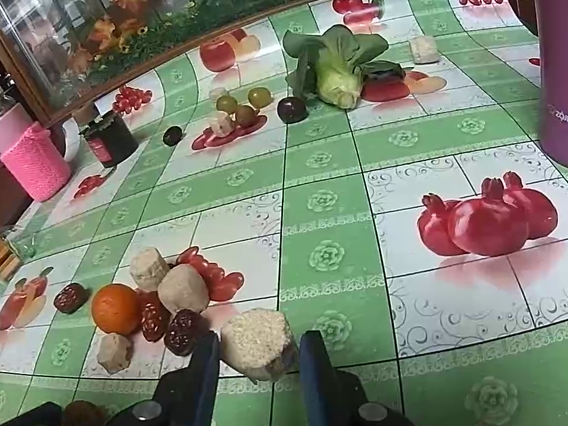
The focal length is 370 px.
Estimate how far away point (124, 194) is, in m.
0.368
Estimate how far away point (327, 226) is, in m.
0.222
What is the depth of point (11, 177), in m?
1.270
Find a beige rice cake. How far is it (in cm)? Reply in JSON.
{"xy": [260, 344], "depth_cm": 11.9}
